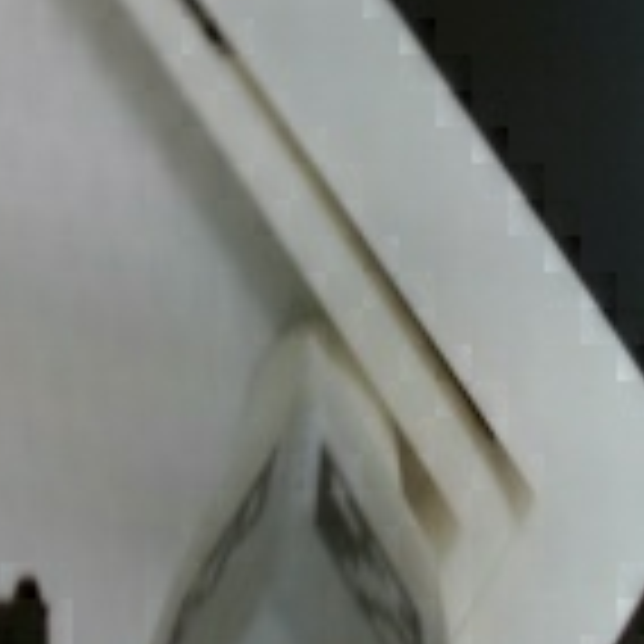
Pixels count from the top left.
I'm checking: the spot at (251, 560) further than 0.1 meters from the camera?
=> no
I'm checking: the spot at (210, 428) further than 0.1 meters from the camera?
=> yes
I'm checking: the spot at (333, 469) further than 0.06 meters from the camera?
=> yes
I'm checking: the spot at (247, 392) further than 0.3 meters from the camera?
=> no
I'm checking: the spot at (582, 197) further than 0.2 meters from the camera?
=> no
